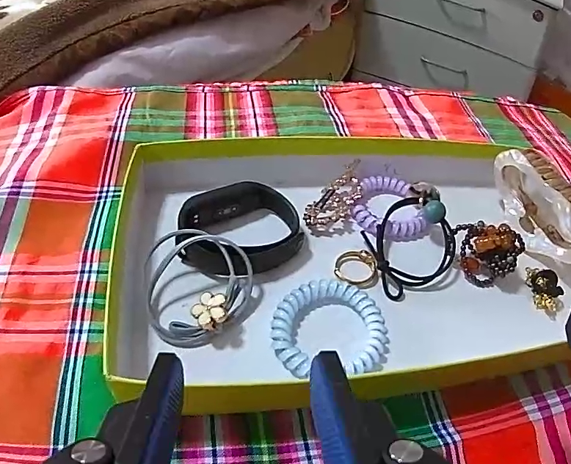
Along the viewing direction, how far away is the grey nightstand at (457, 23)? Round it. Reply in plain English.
The camera is 78 cm from the grey nightstand at (457, 23).
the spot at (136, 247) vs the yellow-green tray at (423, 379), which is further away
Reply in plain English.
The spot at (136, 247), by depth.
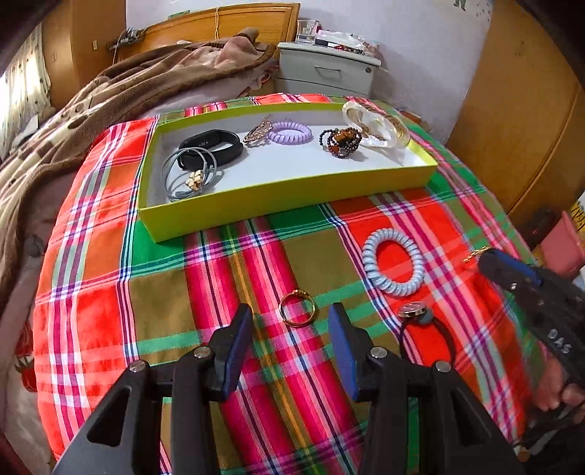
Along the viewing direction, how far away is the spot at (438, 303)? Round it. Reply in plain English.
The camera is 14 cm from the spot at (438, 303).
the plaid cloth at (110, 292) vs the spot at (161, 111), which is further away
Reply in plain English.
The spot at (161, 111), by depth.
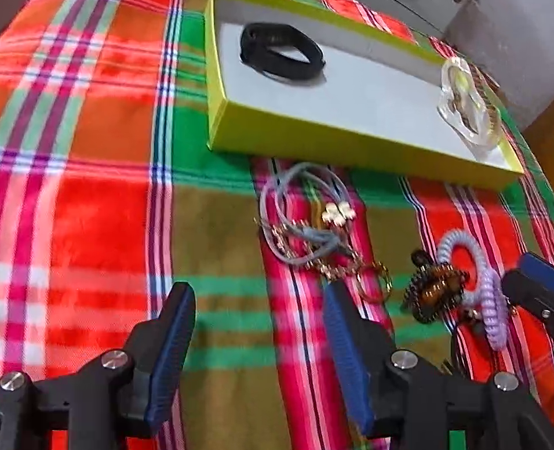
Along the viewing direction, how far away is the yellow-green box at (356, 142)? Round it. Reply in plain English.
The camera is 19 cm from the yellow-green box at (356, 142).
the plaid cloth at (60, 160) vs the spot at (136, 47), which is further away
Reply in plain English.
The spot at (136, 47), by depth.
